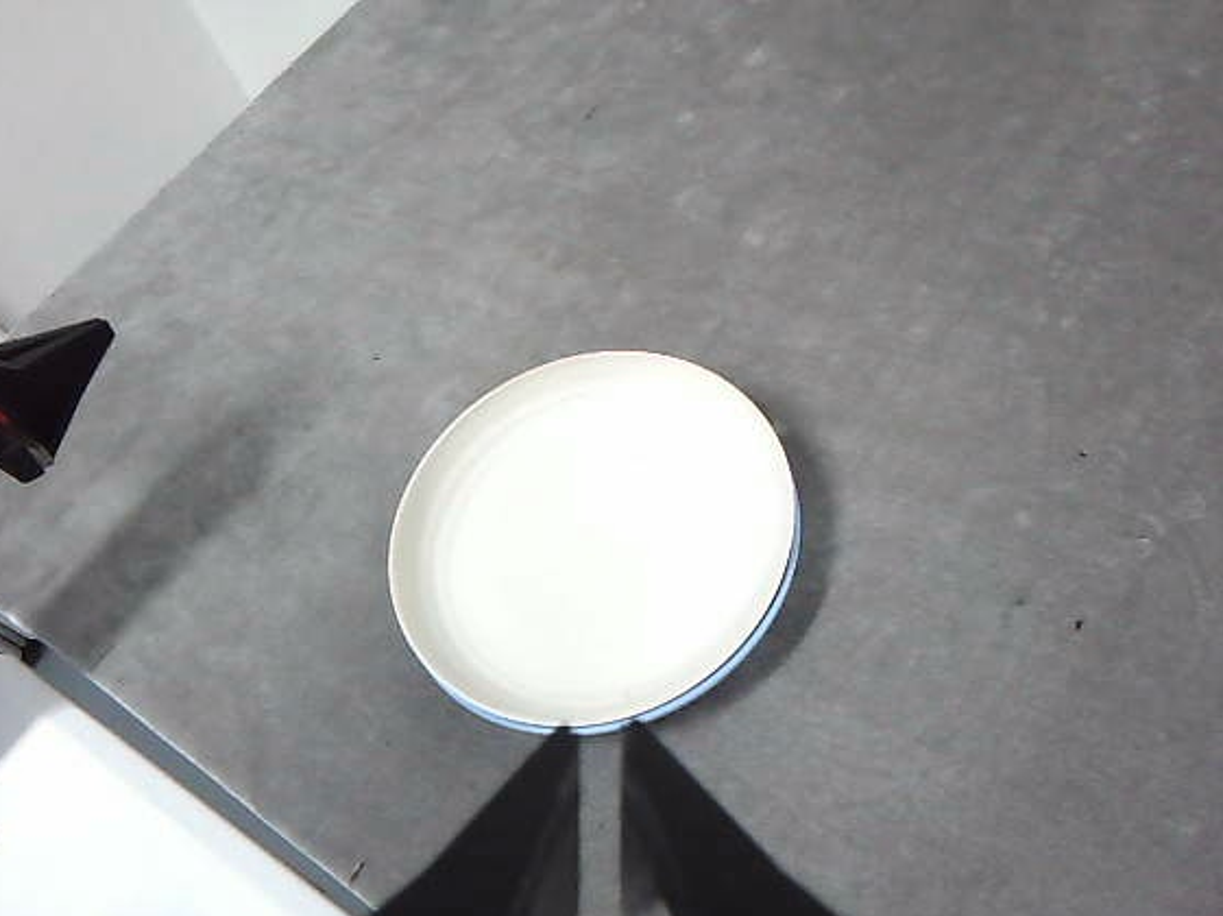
Depth reading at the white plate @ (594, 539)? 49.0 centimeters
I'm about to grab the white plate @ (594, 539). How wide is it? 20.1 centimeters
